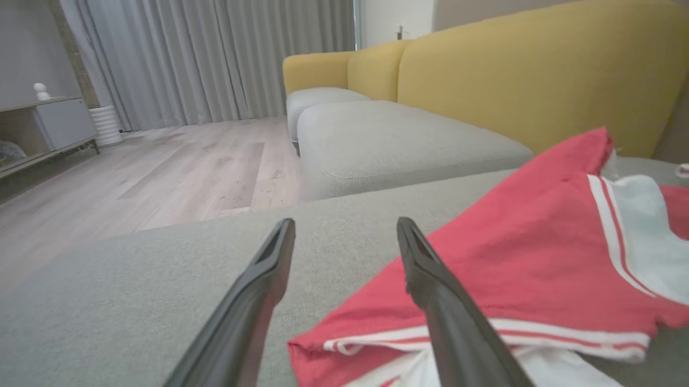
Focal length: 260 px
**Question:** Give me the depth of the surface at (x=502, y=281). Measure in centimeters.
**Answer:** 18.5 cm.

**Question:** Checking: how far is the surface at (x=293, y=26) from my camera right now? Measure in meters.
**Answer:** 3.029 m.

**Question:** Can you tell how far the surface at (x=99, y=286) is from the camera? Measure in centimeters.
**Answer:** 24.1 cm.

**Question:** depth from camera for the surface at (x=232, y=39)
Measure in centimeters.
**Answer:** 295.3 cm.

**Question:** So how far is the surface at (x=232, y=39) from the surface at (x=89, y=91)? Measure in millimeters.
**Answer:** 1519 mm.

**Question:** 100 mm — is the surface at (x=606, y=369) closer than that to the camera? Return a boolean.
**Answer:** False

